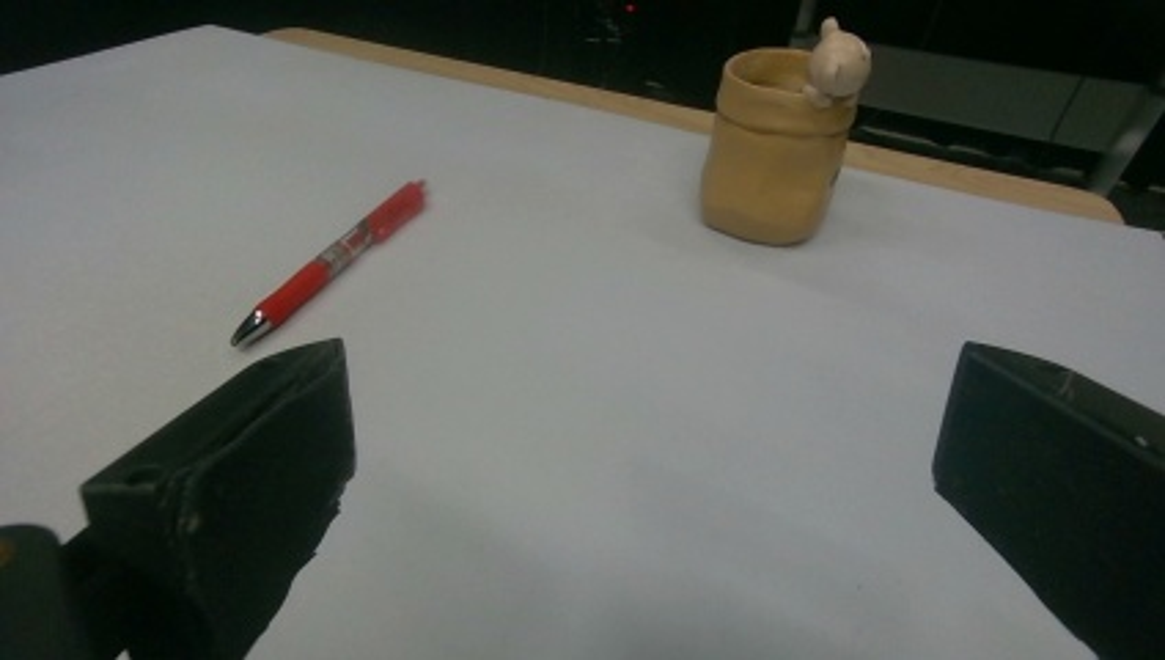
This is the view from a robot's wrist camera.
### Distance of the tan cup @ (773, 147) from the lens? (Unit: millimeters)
286

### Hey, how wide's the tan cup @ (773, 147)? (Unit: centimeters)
6.4

